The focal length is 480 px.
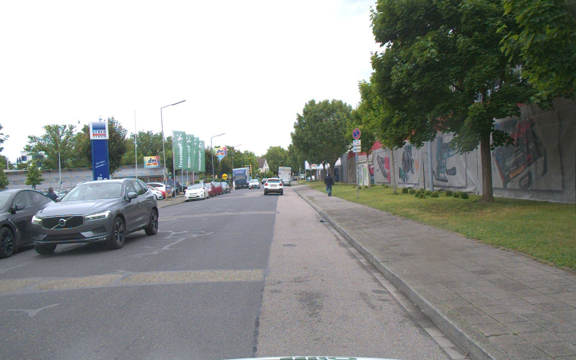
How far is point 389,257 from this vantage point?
335 inches

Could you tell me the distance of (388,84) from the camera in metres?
16.8

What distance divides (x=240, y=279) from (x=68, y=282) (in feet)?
8.91

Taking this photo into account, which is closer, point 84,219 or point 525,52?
point 525,52

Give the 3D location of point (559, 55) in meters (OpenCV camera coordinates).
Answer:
(4.20, -1.84, 7.64)

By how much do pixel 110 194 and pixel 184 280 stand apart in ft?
20.3

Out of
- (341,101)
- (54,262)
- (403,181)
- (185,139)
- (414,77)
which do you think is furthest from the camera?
(341,101)

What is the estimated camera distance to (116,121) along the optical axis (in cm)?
4059

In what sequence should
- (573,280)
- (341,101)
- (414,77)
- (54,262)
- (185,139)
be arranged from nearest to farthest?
(573,280), (54,262), (414,77), (185,139), (341,101)

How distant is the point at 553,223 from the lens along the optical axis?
403 inches

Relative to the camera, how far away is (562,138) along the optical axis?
50.9 feet

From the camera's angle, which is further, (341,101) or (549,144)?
(341,101)

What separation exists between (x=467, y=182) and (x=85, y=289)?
20.2 metres

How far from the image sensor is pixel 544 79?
9577 mm

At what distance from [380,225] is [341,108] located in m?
48.1

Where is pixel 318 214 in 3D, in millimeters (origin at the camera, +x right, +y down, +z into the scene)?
(1102, 1521, 20733)

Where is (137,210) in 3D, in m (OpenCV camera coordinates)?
(-3.99, 0.82, 12.45)

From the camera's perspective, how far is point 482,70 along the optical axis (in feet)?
43.9

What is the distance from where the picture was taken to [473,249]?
27.7ft

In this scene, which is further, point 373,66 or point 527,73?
point 373,66

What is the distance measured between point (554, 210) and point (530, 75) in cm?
587

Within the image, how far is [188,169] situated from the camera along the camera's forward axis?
55.5 meters

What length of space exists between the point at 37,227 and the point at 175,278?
5.09 meters
